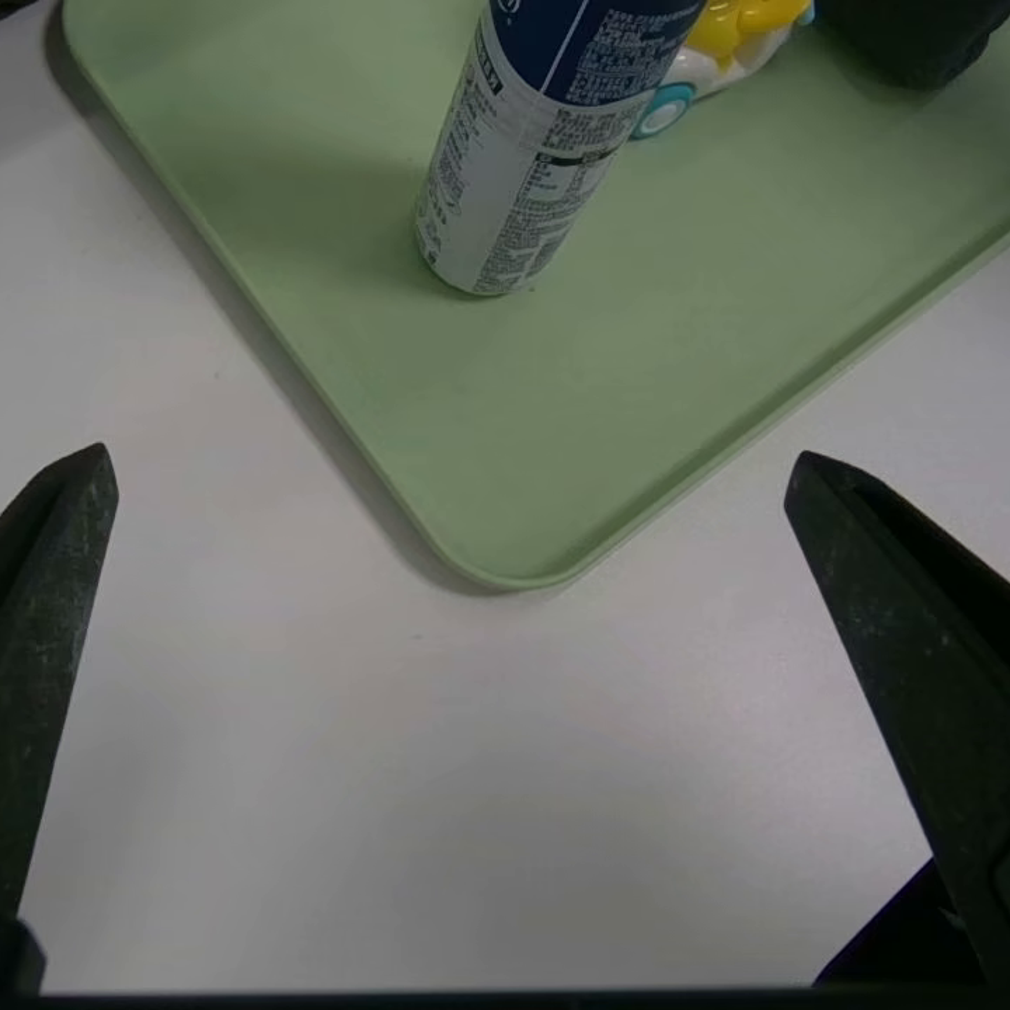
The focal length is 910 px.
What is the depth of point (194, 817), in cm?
25.7
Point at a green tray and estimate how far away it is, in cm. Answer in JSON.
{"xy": [543, 408], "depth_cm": 30.6}
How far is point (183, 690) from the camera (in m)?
0.27
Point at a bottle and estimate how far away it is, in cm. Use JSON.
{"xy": [568, 61], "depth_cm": 20.6}
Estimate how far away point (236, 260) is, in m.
0.30
